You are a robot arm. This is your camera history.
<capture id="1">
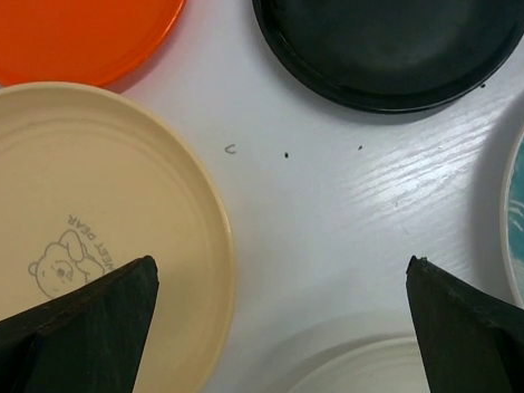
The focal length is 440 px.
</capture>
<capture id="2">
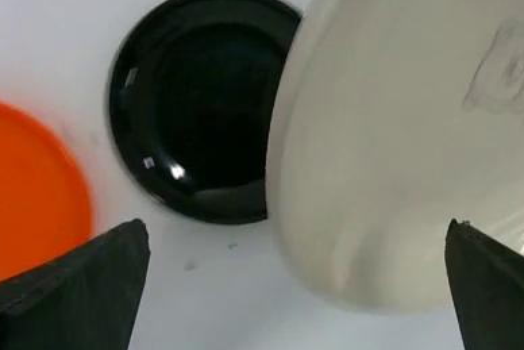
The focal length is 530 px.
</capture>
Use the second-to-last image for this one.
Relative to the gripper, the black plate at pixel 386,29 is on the right.
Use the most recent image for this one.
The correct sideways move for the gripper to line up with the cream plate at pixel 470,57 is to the right.
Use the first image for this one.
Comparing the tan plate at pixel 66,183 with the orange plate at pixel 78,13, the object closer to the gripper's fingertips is the tan plate.
